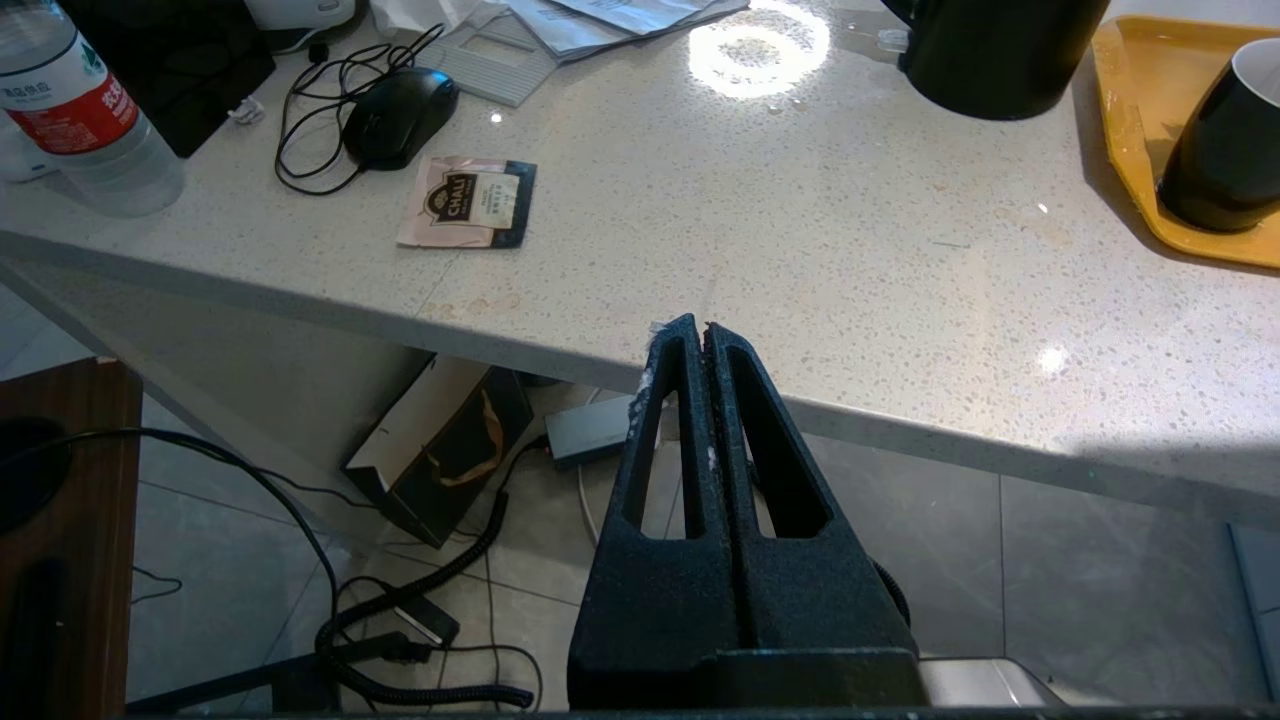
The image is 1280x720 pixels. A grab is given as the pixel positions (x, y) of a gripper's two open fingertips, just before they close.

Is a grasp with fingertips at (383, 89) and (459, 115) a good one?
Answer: Yes

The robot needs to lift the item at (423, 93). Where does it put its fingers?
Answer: [[331, 142], [436, 151]]

